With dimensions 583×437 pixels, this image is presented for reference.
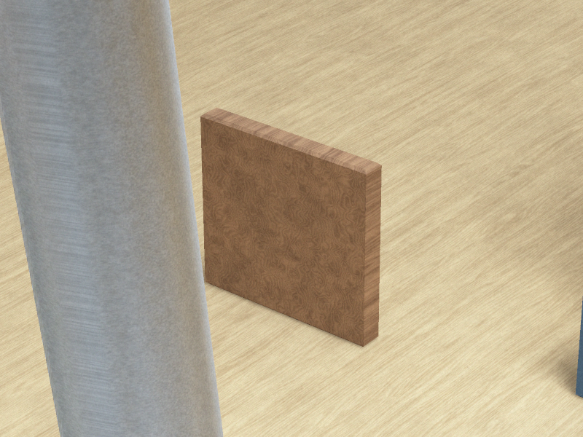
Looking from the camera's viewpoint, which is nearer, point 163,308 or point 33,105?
point 33,105

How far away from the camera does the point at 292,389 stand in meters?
2.43

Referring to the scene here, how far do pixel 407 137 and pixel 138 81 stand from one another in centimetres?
248.7

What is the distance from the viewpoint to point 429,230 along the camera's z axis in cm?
278.5

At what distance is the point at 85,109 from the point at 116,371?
9.8 cm

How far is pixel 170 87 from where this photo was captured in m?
0.59

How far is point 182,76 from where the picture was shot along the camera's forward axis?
325.8 cm

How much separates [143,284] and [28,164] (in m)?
0.05

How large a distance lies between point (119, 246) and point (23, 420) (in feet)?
5.91

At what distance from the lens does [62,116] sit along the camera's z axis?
0.57 meters

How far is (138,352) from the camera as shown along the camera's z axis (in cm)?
62.7

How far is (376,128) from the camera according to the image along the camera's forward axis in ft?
10.11

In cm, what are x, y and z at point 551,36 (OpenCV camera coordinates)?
(44.6, -31.3, 340.3)

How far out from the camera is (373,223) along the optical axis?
2.44 meters

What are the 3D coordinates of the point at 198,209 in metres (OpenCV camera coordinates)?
(-0.133, -0.013, 2.845)

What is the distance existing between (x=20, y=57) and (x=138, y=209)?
6.2cm

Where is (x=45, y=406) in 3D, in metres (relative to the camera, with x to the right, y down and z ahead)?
(-0.297, 0.228, 2.394)

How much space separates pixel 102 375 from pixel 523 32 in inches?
112.11

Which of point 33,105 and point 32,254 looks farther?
point 32,254

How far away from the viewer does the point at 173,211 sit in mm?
610
